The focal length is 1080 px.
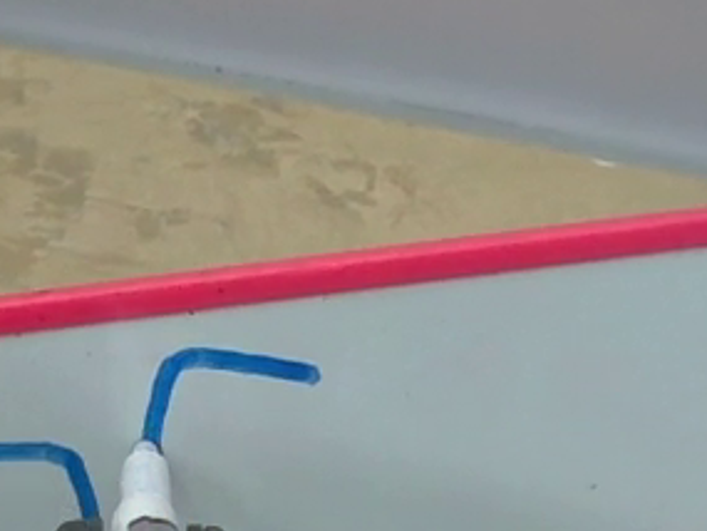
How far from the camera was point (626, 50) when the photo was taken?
59.4 cm

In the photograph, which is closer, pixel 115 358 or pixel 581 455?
pixel 115 358

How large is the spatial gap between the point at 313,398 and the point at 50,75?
0.49m

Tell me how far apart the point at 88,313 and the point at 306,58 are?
19.01 inches

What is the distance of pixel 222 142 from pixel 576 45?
190mm

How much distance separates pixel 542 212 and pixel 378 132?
99 mm

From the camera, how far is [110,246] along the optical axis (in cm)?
53.2

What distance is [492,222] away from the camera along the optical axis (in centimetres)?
55.9

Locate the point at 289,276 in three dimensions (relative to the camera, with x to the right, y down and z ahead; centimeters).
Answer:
(-1.1, 0.2, 18.1)

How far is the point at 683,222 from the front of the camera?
0.19 m

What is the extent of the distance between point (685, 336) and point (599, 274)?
0.78 inches

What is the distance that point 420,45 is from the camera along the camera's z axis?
619 millimetres

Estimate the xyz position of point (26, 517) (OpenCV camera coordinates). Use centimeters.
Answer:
(-5.7, 4.4, 17.8)

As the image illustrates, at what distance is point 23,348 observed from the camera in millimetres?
172

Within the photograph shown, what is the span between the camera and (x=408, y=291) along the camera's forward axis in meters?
0.18

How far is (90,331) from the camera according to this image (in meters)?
0.17

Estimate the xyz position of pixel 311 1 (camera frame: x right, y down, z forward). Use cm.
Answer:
(-2.6, -14.5, 61.8)

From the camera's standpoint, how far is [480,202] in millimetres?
568

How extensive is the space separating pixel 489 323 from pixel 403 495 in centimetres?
3.4
